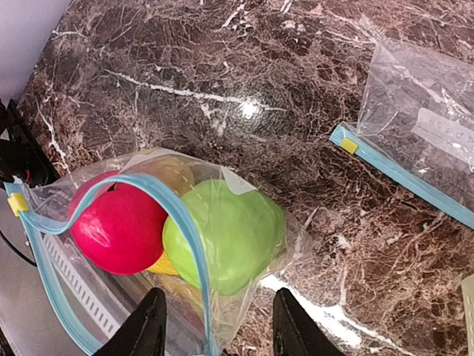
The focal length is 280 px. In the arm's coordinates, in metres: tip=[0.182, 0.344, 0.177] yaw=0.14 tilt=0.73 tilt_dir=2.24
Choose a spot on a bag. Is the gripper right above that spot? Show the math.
Bag: at (225, 236)
Going straight down, the gripper lands at: (296, 243)
Error right in the picture ≈ -0.020 m
Error up in the picture ≈ 0.019 m
Picture right, in the arm's axes = (cos(yaw), sin(yaw)) = (cos(0.14), sin(0.14)) = (0.990, 0.140)
Picture up, in the arm's axes = (-sin(yaw), cos(yaw)) = (-0.140, 0.990)
Move = error right × picture right + error up × picture up = -0.020 × (0.990, 0.140) + 0.019 × (-0.140, 0.990) = (-0.022, 0.016) m
New position = tip + move = (0.182, 0.344) + (-0.022, 0.016) = (0.160, 0.360) m
Distance to move = √((-0.022)² + 0.016²) = 0.027 m
Lined up (within 0.02 m)? 0.027 ≥ 0.02, so no
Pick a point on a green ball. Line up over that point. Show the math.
Green ball: at (240, 227)
Going straight down, the gripper lands at: (296, 243)
Error right in the picture ≈ -0.014 m
Error up in the picture ≈ 0.024 m
Picture right, in the arm's axes = (cos(yaw), sin(yaw)) = (cos(0.14), sin(0.14)) = (0.990, 0.140)
Picture up, in the arm's axes = (-sin(yaw), cos(yaw)) = (-0.140, 0.990)
Move = error right × picture right + error up × picture up = -0.014 × (0.990, 0.140) + 0.024 × (-0.140, 0.990) = (-0.017, 0.022) m
New position = tip + move = (0.182, 0.344) + (-0.017, 0.022) = (0.165, 0.366) m
Distance to move = √((-0.017)² + 0.022²) = 0.028 m
Lined up to begin with (within 0.02 m)? 0.028 ≥ 0.02, so no
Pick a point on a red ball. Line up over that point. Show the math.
Red ball: at (117, 232)
Going straight down, the gripper lands at: (296, 243)
Error right in the picture ≈ -0.087 m
Error up in the picture ≈ 0.018 m
Picture right, in the arm's axes = (cos(yaw), sin(yaw)) = (cos(0.14), sin(0.14)) = (0.990, 0.140)
Picture up, in the arm's axes = (-sin(yaw), cos(yaw)) = (-0.140, 0.990)
Move = error right × picture right + error up × picture up = -0.087 × (0.990, 0.140) + 0.018 × (-0.140, 0.990) = (-0.089, 0.006) m
New position = tip + move = (0.182, 0.344) + (-0.089, 0.006) = (0.093, 0.350) m
Distance to move = √((-0.089)² + 0.006²) = 0.089 m
Lined up to begin with (within 0.02 m)? 0.089 ≥ 0.02, so no
